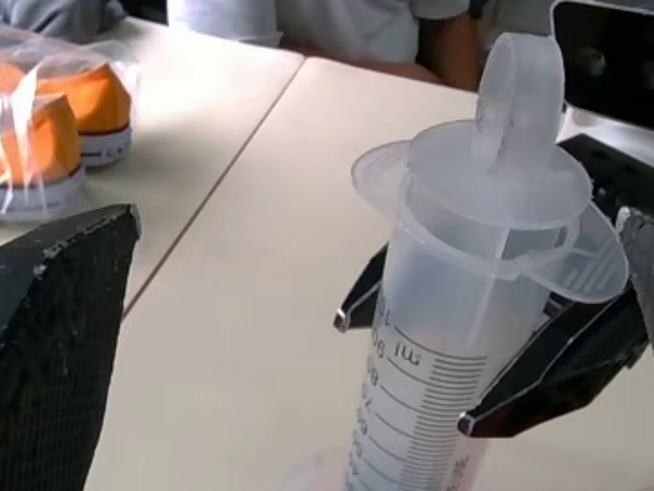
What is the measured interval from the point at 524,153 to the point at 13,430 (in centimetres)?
10.9

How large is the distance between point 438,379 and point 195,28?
0.778 m

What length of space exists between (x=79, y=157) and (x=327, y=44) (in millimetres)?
515

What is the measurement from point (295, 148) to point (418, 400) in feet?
1.418

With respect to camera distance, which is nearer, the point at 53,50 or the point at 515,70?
the point at 515,70

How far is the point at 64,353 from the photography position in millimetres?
76

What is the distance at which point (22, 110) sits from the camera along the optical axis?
447 mm

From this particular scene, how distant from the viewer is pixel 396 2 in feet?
3.015

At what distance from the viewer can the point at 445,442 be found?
18.5 centimetres

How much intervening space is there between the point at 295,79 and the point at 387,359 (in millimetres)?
578

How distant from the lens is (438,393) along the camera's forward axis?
17.2cm

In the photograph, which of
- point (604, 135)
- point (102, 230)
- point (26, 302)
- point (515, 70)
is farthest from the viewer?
point (604, 135)

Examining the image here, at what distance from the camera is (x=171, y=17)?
88.3 centimetres

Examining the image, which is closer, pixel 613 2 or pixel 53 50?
pixel 613 2

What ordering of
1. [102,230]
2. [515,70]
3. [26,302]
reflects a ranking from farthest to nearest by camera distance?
1. [515,70]
2. [102,230]
3. [26,302]

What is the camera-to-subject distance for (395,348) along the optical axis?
0.561 ft

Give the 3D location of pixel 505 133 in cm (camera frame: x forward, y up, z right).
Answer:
(14.4, 2.3, 3.6)

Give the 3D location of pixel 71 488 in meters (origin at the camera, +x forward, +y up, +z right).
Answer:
(0.078, -0.026, -0.027)

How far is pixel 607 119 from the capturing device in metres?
0.220

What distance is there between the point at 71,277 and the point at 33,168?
40.7 cm

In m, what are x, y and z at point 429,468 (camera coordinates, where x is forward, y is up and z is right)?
(0.192, -0.058, 0.026)

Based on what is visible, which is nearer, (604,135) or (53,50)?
(604,135)

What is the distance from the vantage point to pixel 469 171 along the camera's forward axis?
14.6cm
